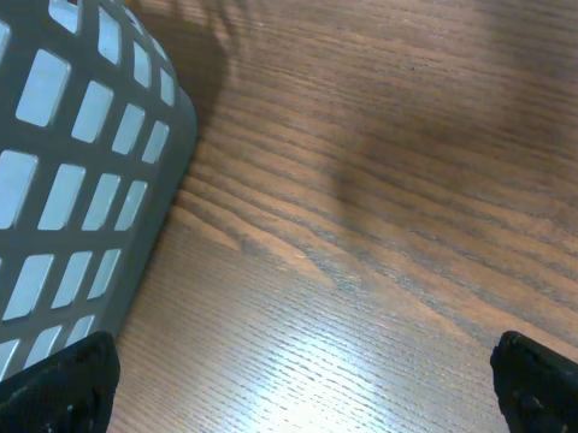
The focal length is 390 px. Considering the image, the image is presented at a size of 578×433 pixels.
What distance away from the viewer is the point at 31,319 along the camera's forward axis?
0.149 m

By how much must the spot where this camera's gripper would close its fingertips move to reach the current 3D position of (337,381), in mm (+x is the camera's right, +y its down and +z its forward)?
(24, 53, 110)

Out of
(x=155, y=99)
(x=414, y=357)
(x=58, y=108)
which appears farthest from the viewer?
(x=414, y=357)

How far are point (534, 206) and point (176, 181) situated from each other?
0.192m

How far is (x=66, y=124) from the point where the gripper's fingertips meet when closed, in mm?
105

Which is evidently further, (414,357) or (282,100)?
(282,100)

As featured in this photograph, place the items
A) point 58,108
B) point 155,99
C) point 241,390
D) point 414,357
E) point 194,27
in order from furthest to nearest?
1. point 194,27
2. point 241,390
3. point 414,357
4. point 155,99
5. point 58,108

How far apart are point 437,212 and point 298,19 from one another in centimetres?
13.8

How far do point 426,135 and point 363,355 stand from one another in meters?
0.121

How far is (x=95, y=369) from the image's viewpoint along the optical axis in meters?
0.090

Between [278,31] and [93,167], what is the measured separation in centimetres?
14.1

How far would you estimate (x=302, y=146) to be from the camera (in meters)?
0.222

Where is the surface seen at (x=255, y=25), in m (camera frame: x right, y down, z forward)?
(-0.020, -0.116, 0.237)

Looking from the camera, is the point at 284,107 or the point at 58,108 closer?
the point at 58,108

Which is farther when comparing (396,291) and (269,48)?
(269,48)

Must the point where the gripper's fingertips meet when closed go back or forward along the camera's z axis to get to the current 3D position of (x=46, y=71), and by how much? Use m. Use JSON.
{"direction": "forward", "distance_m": 0.021}

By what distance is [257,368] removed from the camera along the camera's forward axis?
217 mm

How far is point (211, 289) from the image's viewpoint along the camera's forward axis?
0.748 ft

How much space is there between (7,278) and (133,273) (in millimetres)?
91

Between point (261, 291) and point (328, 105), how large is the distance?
0.366 feet

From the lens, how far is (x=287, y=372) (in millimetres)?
212

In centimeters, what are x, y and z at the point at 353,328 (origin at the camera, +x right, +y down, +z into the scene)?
(3.4, 6.0, 20.6)

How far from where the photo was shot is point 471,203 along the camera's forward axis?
197 mm

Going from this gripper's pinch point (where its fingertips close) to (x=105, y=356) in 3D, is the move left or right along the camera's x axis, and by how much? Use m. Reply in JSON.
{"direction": "left", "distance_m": 0.046}

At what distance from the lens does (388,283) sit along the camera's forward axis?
0.667 ft

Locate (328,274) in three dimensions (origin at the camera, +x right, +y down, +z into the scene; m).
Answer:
(0.021, 0.032, 0.212)

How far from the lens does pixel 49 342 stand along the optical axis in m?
0.165
